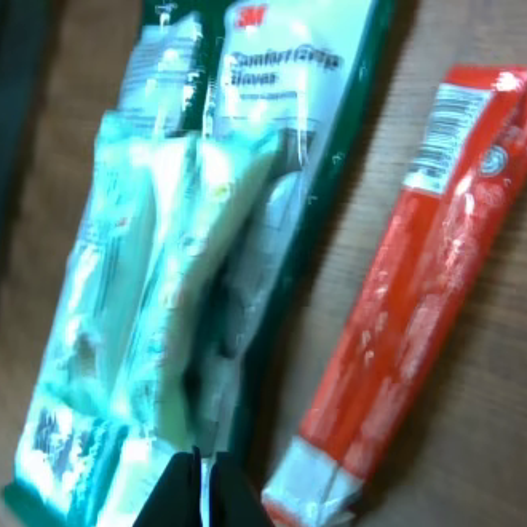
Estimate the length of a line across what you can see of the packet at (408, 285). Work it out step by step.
Real size ~ 14.7 cm
Edges: (289, 524), (517, 68)
Size in pixels = sqrt((517 - 289)**2 + (524 - 68)**2) = 510 px
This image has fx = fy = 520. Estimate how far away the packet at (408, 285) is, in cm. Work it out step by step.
Distance = focal length * real size / size in pixels = 520 * 14.7 / 510 = 15.0 cm
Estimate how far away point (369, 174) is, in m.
0.17
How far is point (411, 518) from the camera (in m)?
0.15
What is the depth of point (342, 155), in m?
0.17
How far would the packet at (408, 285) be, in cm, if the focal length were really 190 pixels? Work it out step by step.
Distance = focal length * real size / size in pixels = 190 * 14.7 / 510 = 5.5 cm
